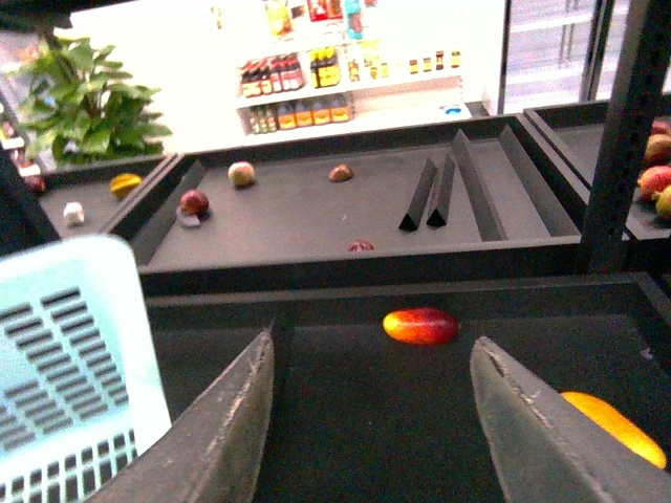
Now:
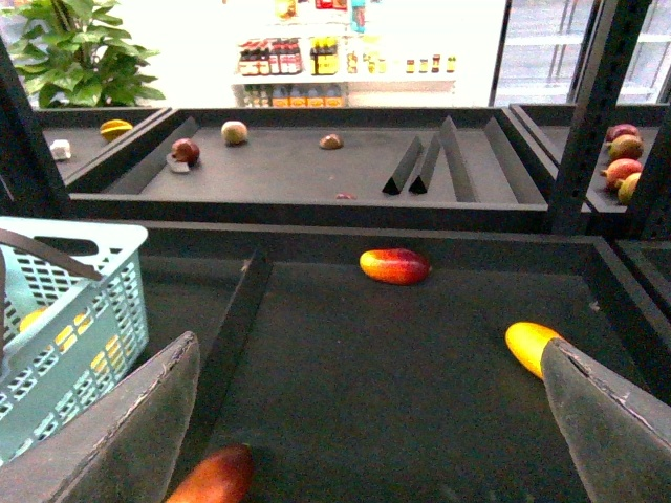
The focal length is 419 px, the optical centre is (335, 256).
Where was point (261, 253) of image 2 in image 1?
[280, 322]
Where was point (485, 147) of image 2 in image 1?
[503, 160]
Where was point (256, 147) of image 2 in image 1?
[265, 187]
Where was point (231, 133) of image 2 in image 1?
[238, 177]
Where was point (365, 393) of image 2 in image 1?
[404, 489]
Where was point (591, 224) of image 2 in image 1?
[631, 253]
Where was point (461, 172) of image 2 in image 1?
[481, 198]
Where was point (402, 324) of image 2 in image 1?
[435, 396]
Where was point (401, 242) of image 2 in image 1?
[425, 299]
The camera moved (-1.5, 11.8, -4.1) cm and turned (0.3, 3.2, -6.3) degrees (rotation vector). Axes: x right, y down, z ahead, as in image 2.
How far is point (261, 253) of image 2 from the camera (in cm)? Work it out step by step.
In image 1: (280, 322)
Lens distortion: small
With the camera's turn undone = (280, 322) rotated by (-0.3, -3.2, 6.3) degrees = (249, 317)
Disparity in y = 317 − 253 = 64 px
Pixels from centre = 317 − 256 = 61 px
Depth = (focal length × move down − pixels from centre × move ahead) ÷ disparity = (419 × 11.8 − 61 × (-4.1)) ÷ 64 = (4944.2 − (-250.1)) ÷ 64 = 5194.3 ÷ 64 = 81.2 cm
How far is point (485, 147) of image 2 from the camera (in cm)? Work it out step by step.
In image 1: (503, 160)
Lens distortion: small
With the camera's turn undone = (503, 160) rotated by (-0.3, -3.2, 6.3) degrees = (485, 182)
Disparity in y = 182 − 147 = 35 px
Pixels from centre = 182 − 256 = -74 px
Depth = (focal length × move down − pixels from centre × move ahead) ÷ disparity = (419 × 11.8 − (-74) × (-4.1)) ÷ 35 = (4944.2 − 303.4) ÷ 35 = 4640.8 ÷ 35 = 132.6 cm
